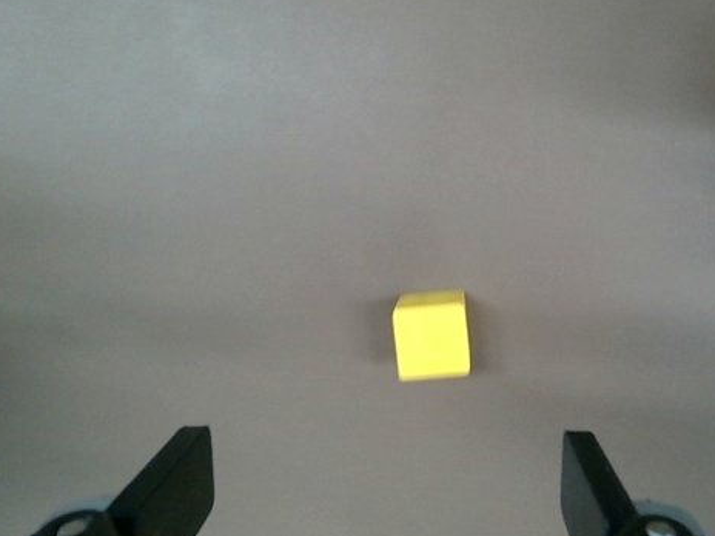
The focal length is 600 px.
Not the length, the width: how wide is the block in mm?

51

